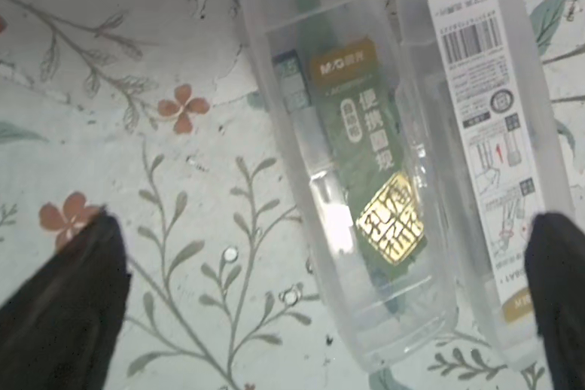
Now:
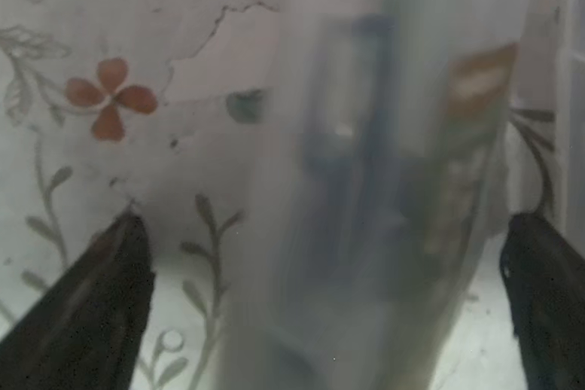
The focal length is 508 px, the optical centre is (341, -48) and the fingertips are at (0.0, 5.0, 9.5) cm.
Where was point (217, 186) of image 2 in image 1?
[248, 148]
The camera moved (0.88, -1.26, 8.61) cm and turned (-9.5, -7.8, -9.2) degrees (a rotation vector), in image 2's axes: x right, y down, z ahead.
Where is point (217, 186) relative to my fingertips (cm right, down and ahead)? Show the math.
Same point in image 1: (248, 148)
Lens distortion: small
With the camera's turn undone = (248, 148) rotated by (9.5, 7.8, 9.2) degrees = (299, 43)
Parallax in y = 43 - 186 = -143 px
Pixels from centre = 43 - (-48) = 91 px
Depth = (focal length * move down - pixels from centre * move ahead) / parallax = (508 * (-1.26) - 91 * 8.61) / (-143) = (-640.08 - 783.51) / (-143) = -1423.59 / (-143) = 10.0 cm
Right of the camera ~ -2.4 cm
Down from the camera ~ 4.3 cm
Offset = (right, down, depth) - fingertips = (-2.4, 4.3, 10.0) - (0.0, 5.0, 9.5) = (-2.4, -0.7, 0.5) cm
Between the fingers? maybe
